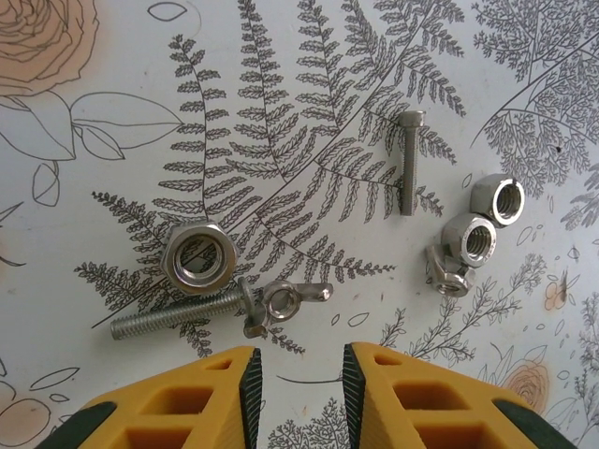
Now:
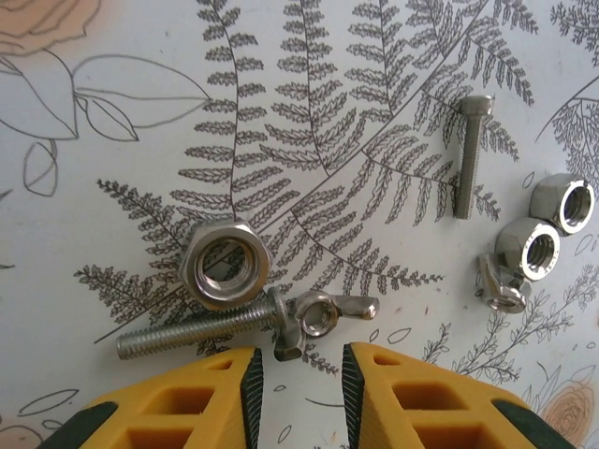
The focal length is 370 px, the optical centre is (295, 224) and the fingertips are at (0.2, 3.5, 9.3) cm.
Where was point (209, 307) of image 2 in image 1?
[186, 293]
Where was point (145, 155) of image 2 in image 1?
[130, 171]
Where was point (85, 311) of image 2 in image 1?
[84, 301]
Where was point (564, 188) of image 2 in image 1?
[496, 186]
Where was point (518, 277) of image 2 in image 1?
[464, 265]
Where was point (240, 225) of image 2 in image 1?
[210, 225]
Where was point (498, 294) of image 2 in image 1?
[443, 279]
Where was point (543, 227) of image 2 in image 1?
[479, 220]
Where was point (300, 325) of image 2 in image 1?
[266, 309]
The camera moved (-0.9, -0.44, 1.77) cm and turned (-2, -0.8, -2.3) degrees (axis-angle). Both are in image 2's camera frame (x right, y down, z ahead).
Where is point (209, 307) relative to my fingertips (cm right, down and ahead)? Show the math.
Match in image 1: (186, 293)
Lens distortion: small
Corrected for the turn = (186, 293) rotated by (2, 0.8, 2.3) degrees = (190, 275)
Parallax in y = 275 - 307 = -32 px
Pixels from centre = 275 - 224 = 51 px
Depth = (focal length * move down - pixels from centre * move ahead) / parallax = (370 * (-0.44) - 51 * 1.77) / (-32) = (-162.8 - 90.27) / (-32) = -253.07 / (-32) = 7.9 cm
Right of the camera = (x - centre x) * depth / focal length = (209 - 295) * 7.9 / 370 = -1.8 cm
Down from the camera = (y - centre y) * depth / focal length = (307 - 224) * 7.9 / 370 = 1.8 cm
From the fingertips = (right, down, depth) - fingertips = (-1.8, 1.8, 7.9) - (0.2, 3.5, 9.3) = (-2.0, -1.7, -1.4) cm
If I closed now, would that point be between the fingertips? no
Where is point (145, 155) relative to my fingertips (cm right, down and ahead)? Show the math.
Match in image 1: (130, 171)
Lens distortion: small
Corrected for the turn = (130, 171) rotated by (2, 0.8, 2.3) degrees = (138, 152)
Parallax in x = 138 - 145 = -7 px, too small to triangulate
Depth by eye: about 7.7 cm
Right of the camera = (x - centre x) * depth / focal length = (145 - 295) * 7.7 / 370 = -3.1 cm
Down from the camera = (y - centre y) * depth / focal length = (155 - 224) * 7.7 / 370 = -1.4 cm
From the fingertips = (right, down, depth) - fingertips = (-3.1, -1.4, 7.7) - (0.2, 3.5, 9.3) = (-3.3, -4.9, -1.6) cm
If I closed now, would that point be between the fingertips? no
